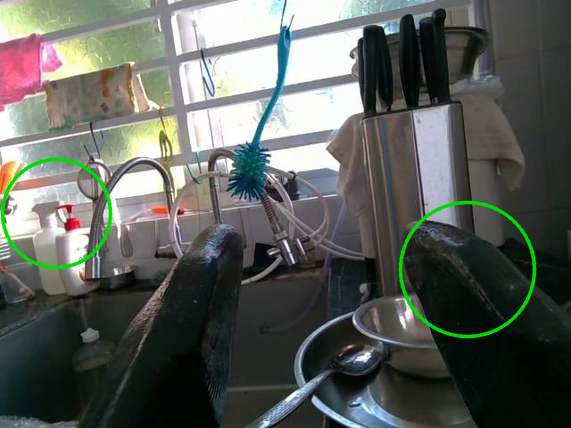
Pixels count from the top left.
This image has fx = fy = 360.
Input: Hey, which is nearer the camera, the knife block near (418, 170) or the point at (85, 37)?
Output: knife block near (418, 170)
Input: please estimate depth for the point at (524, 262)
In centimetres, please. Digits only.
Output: 52.4
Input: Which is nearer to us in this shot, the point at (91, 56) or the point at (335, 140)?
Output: point at (335, 140)
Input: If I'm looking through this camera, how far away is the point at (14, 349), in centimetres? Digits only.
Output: 58.3
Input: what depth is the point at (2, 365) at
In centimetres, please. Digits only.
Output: 56.2
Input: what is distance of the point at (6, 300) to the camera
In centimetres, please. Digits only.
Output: 74.7
